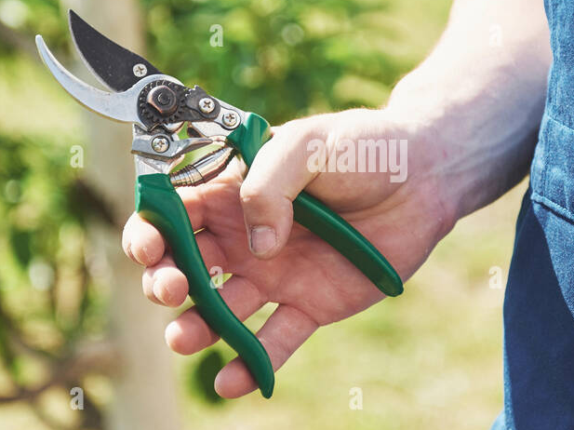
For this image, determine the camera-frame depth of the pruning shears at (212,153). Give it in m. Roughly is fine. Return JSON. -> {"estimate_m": 0.82}
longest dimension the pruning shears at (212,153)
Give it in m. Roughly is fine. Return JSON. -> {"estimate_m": 0.21}
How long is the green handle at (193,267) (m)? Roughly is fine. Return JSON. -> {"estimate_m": 0.12}
